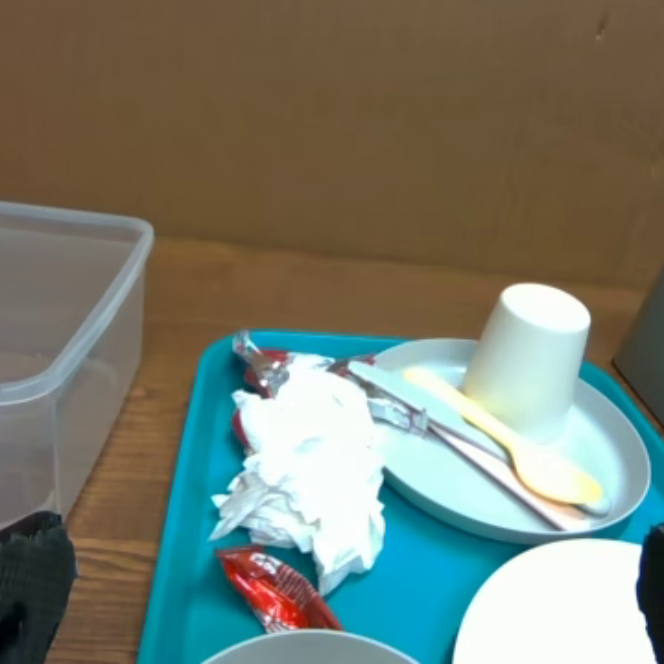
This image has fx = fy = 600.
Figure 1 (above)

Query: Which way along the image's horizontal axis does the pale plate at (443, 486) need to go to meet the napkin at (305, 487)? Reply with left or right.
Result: left
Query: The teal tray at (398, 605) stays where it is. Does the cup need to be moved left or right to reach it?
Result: left
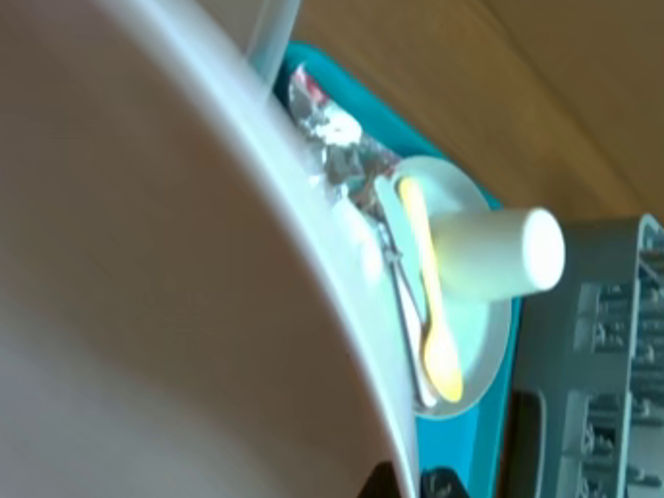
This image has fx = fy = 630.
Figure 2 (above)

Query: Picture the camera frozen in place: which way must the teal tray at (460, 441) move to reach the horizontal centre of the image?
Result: left
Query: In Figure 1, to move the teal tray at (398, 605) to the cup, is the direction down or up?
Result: up
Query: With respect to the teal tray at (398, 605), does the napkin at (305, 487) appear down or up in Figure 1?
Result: up
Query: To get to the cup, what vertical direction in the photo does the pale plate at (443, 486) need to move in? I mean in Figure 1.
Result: up
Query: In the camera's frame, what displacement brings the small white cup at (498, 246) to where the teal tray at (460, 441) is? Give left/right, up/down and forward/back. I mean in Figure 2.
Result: 2.2 centimetres to the left, then 14.9 centimetres down, then 5.5 centimetres forward
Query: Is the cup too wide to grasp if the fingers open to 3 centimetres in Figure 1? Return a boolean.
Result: true
